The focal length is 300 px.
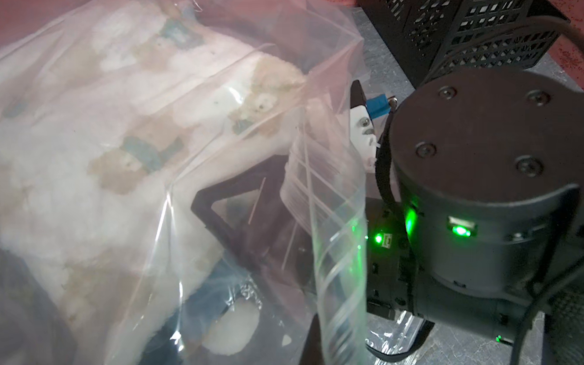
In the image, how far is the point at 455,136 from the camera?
0.08 m

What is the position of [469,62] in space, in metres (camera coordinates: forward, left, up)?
(0.421, -0.281, 0.177)

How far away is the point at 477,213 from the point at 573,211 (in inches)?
0.90

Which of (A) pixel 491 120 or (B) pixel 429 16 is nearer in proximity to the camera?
(A) pixel 491 120

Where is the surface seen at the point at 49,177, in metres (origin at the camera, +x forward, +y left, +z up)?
(0.223, 0.161, 0.005)

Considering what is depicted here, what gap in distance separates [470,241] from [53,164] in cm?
25.9

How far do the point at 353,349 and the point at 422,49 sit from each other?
0.45 metres

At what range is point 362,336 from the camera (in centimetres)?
8.8

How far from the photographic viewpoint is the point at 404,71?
0.47 metres

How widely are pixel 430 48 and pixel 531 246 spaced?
0.40 metres

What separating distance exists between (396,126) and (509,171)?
1.35 inches

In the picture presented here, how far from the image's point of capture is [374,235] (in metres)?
0.15

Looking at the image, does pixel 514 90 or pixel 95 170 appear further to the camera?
pixel 95 170

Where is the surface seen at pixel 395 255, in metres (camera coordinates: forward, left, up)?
(0.148, -0.053, -0.035)

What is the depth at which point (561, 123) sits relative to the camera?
7.4 centimetres

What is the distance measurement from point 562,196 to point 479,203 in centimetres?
2.0

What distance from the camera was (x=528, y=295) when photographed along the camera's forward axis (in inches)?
3.83

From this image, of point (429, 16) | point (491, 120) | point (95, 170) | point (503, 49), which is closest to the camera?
point (491, 120)

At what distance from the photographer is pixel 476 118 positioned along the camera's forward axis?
0.08 meters

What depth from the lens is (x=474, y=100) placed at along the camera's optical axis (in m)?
0.09

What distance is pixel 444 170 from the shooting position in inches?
3.09

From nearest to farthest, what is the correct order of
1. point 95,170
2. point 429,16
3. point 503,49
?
1. point 95,170
2. point 429,16
3. point 503,49
